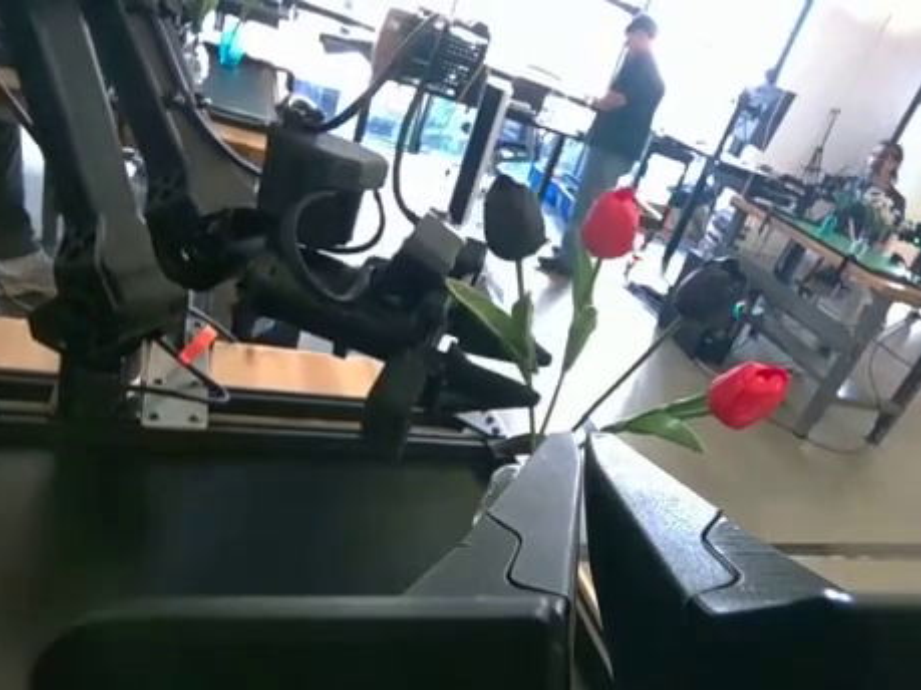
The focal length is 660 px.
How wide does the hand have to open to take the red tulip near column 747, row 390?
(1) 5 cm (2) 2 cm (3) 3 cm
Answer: (3)
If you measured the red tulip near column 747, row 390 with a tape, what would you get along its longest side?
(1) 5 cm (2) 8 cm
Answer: (1)
